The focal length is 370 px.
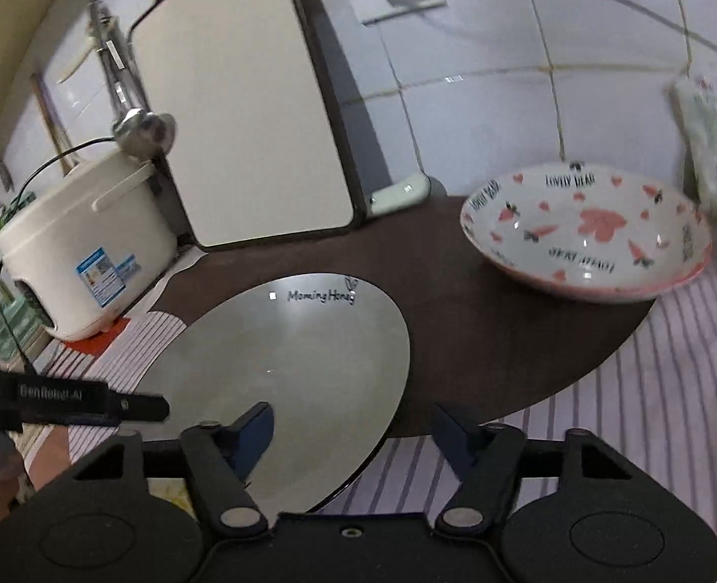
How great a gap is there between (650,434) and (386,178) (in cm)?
36.0

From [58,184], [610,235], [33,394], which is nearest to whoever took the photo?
[33,394]

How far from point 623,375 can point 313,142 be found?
33.1cm

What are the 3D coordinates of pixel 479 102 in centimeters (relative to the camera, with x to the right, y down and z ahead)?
(11.8, -18.5, 31.8)

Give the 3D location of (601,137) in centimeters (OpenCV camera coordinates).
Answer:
(23.2, -15.3, 28.1)

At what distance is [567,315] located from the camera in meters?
0.204

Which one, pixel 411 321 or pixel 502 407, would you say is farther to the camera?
pixel 411 321

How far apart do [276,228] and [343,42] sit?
22.7 centimetres

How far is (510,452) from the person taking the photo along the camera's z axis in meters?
0.076

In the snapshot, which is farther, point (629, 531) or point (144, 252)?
point (144, 252)

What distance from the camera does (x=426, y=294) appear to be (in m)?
0.265

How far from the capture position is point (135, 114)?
0.393 meters

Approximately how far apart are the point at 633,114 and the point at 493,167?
164mm

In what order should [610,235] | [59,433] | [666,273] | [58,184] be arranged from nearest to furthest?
[666,273], [610,235], [59,433], [58,184]

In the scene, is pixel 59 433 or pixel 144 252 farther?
pixel 144 252

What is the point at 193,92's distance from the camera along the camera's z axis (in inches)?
14.82

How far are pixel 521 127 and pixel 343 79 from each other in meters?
0.189

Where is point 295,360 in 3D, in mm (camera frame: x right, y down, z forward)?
(-42, 46, 245)

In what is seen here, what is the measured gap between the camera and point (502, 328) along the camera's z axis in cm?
21.6

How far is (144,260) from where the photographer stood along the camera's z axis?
457mm

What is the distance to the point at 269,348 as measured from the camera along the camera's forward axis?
0.848 ft

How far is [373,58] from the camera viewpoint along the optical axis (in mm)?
327

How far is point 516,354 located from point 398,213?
22.4 cm
